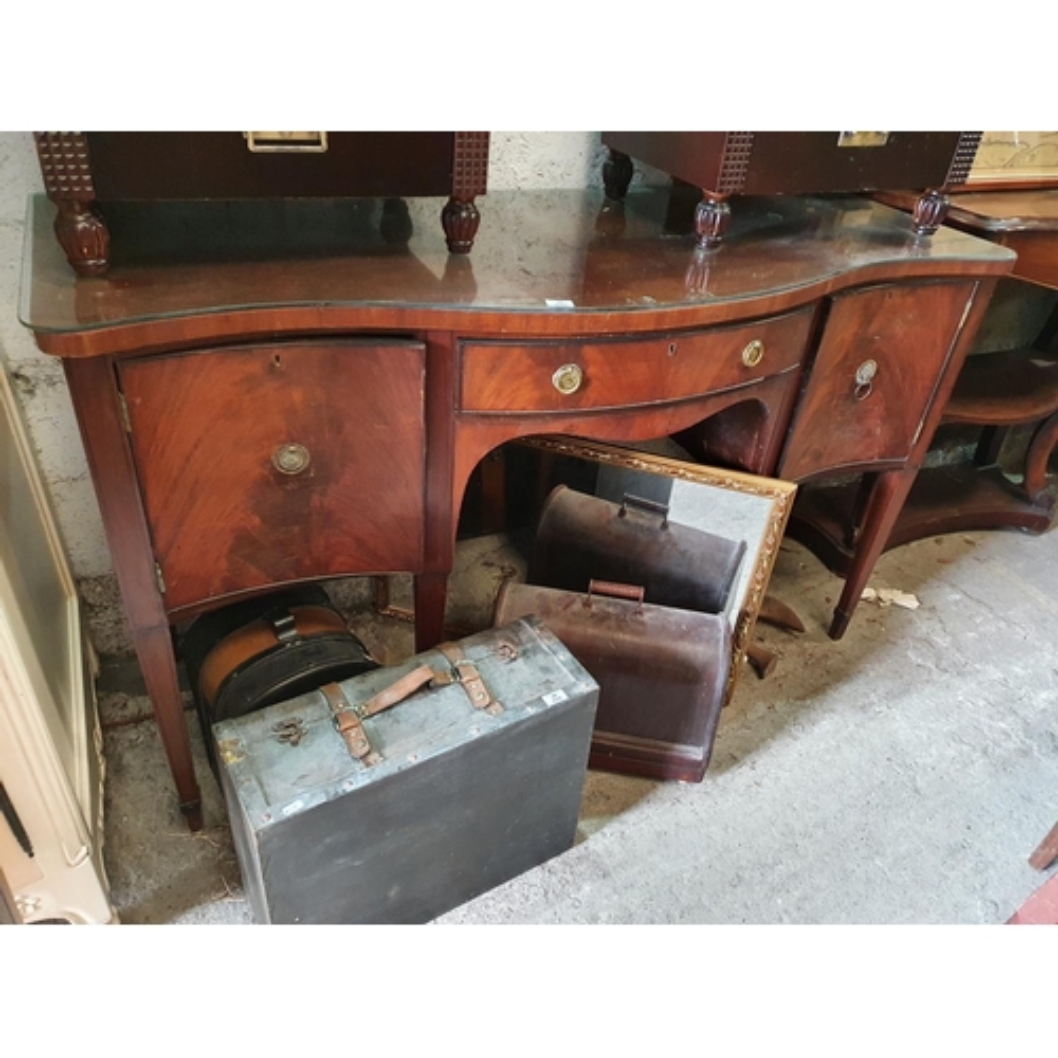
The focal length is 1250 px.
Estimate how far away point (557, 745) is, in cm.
200.6
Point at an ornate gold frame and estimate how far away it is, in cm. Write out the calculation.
Position in the image: (688, 475)
Edges: (375, 580), (781, 534)
Apparent size = √((781 − 375)² + (580 − 534)²) = 409 px
Physical size ≈ 74.3 cm
Depth = focal length × physical size ÷ apparent size = 1250 × 74.3 ÷ 409 = 227.1 cm
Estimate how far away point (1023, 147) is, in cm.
274.4
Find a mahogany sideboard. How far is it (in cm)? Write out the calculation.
Position in the image: (470, 369)
Edges: (81, 428), (987, 301)
Apparent size = √((987 − 81)² + (428 − 301)²) = 915 px
Physical size ≈ 138.2 cm
Depth = focal length × physical size ÷ apparent size = 1250 × 138.2 ÷ 915 = 188.8 cm
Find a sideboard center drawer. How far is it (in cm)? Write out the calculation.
Position in the image: (625, 369)
Edges: (460, 386), (803, 348)
Apparent size = √((803 − 460)² + (386 − 348)²) = 345 px
Physical size ≈ 52.7 cm
Depth = focal length × physical size ÷ apparent size = 1250 × 52.7 ÷ 345 = 190.9 cm
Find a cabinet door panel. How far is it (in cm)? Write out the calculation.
Position in the image: (280, 462)
Edges: (140, 479), (424, 443)
Apparent size = √((424 − 140)² + (479 − 443)²) = 286 px
Physical size ≈ 41.8 cm
Depth = focal length × physical size ÷ apparent size = 1250 × 41.8 ÷ 286 = 182.7 cm
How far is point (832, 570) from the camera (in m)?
2.975
